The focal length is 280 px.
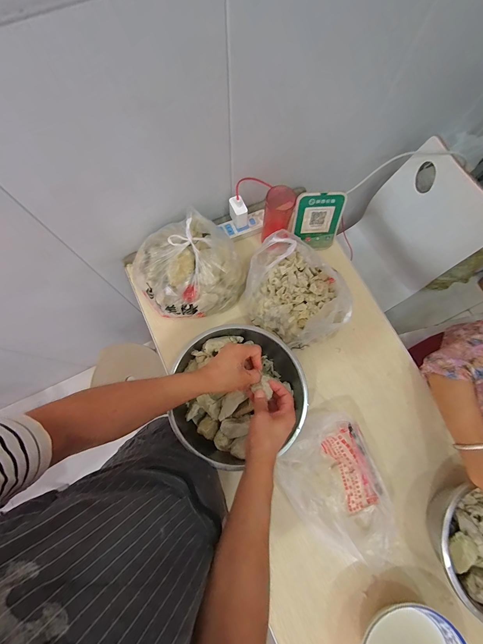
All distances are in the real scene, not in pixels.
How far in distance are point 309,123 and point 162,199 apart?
382mm

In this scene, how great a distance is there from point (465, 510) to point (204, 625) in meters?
0.566

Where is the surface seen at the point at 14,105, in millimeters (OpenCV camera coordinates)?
(-305, -290, 372)

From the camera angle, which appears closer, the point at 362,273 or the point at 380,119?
the point at 380,119

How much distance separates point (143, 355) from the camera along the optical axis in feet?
3.345

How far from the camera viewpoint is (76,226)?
0.625 meters

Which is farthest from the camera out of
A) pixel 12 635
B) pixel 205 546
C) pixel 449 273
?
pixel 449 273

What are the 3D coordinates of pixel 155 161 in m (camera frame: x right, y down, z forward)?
(-0.172, -0.321, 0.553)

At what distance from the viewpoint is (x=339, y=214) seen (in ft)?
2.171

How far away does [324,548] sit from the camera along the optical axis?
0.569 metres

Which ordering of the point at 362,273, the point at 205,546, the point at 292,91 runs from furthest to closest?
the point at 362,273 → the point at 292,91 → the point at 205,546

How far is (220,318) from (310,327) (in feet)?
0.740

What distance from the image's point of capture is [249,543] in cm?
34.8

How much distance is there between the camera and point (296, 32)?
0.451 m

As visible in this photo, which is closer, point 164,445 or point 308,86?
point 164,445

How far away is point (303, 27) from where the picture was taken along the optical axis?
448mm

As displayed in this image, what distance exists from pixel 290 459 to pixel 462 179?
33.02 inches

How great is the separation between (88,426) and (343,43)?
761mm

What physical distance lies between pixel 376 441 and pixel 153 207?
2.472 ft

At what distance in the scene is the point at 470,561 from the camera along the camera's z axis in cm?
50.6

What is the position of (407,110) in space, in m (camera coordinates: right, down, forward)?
(0.437, -0.555, 0.729)

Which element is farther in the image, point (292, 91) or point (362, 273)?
point (362, 273)

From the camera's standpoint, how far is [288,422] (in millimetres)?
441
